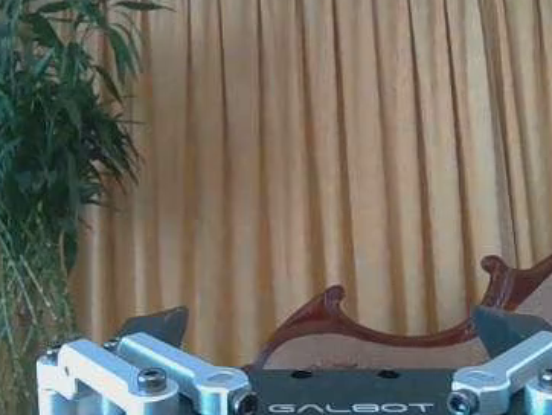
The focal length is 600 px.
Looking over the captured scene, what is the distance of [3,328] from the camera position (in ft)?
6.479

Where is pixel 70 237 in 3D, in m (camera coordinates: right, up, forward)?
(-0.733, -0.105, 2.186)

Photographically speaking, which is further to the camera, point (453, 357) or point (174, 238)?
point (174, 238)

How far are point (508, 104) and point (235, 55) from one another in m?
1.236

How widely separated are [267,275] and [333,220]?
372 millimetres

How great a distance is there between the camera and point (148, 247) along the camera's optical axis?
2672mm

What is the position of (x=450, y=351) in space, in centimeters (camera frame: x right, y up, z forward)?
(58.1, -47.9, 199.5)

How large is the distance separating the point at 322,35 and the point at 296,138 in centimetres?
48.2

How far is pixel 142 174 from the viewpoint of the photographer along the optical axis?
2685 millimetres

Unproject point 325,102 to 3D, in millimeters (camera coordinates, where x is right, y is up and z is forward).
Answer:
(222, 466, 2654)

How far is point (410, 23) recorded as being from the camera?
8.678 ft

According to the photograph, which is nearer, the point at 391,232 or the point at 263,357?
the point at 263,357

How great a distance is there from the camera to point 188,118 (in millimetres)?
2697

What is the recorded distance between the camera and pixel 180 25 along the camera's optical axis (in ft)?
8.951

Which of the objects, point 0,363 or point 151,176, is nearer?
point 0,363

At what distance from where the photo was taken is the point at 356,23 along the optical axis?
266.6 centimetres

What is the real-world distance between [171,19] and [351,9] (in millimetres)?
823

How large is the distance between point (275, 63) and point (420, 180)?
83.2cm

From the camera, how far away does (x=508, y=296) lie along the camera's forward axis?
6.704 ft

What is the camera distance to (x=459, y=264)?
253.5 centimetres

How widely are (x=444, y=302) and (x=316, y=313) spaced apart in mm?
753
